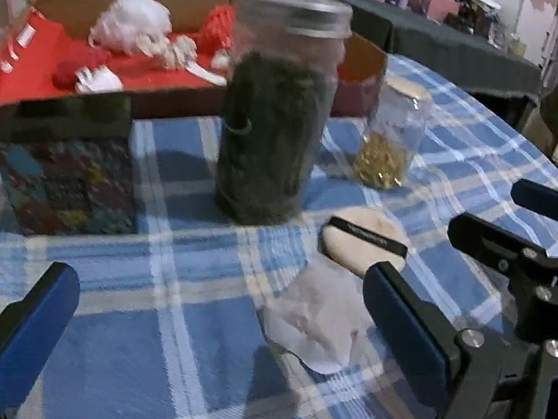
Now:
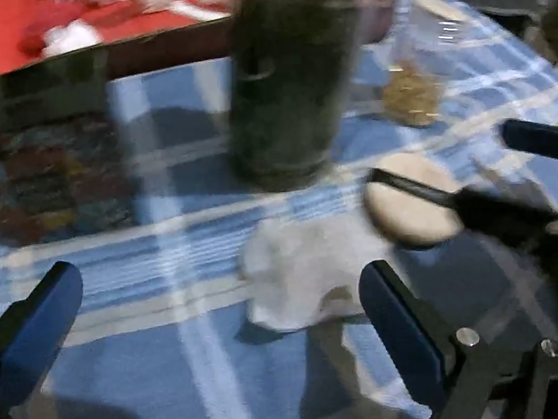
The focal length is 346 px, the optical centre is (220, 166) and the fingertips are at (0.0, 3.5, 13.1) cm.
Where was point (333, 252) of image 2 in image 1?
[288, 275]
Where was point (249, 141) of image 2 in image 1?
[231, 181]
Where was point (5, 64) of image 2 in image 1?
[40, 92]
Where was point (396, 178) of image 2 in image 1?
[351, 225]
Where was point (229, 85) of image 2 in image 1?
[220, 136]
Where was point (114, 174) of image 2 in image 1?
[125, 190]
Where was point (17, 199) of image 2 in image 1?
[47, 194]
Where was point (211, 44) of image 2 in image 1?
[215, 104]
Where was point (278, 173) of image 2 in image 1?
[253, 210]
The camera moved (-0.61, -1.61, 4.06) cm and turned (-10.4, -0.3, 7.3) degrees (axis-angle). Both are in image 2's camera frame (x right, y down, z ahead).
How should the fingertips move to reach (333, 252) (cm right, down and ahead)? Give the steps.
Match in image 1: (288, 275)
Lens distortion: small
Corrected for the turn = (288, 275) rotated by (10.4, 0.3, -7.3) degrees = (296, 200)
Disparity in y = 200 - 252 = -52 px
Pixels from centre = 200 - 166 = 34 px
Depth = (focal length * move down - pixels from centre * move ahead) / disparity = (346 * (-1.61) - 34 * 4.06) / (-52) = (-557.06 - 138.04) / (-52) = -695.1 / (-52) = 13.4 cm
Right of the camera ≈ 4.7 cm
Down from the camera ≈ 3.5 cm
From the fingertips = (right, down, depth) - fingertips = (4.7, 3.5, 13.4) - (0.0, 3.5, 13.1) = (4.7, 0.0, 0.3) cm
Between the fingers? maybe
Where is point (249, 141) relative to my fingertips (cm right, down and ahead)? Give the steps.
Match in image 1: (231, 181)
Lens distortion: small
Corrected for the turn = (231, 181) rotated by (10.4, 0.3, -7.3) degrees = (231, 116)
Disparity in y = 116 - 141 = -25 px
Pixels from centre = 116 - 166 = -50 px
Depth = (focal length * move down - pixels from centre * move ahead) / disparity = (346 * (-1.61) - (-50) * 4.06) / (-25) = (-557.06 - (-203)) / (-25) = -354.06 / (-25) = 14.2 cm
Right of the camera = (x - centre x) * depth / focal length = (249 - 220) * 14.2 / 346 = 1.2 cm
Down from the camera = (y - centre y) * depth / focal length = (141 - 166) * 14.2 / 346 = -1.0 cm
From the fingertips = (right, down, depth) - fingertips = (1.2, -1.0, 14.2) - (0.0, 3.5, 13.1) = (1.2, -4.5, 1.1) cm
Between the fingers? no
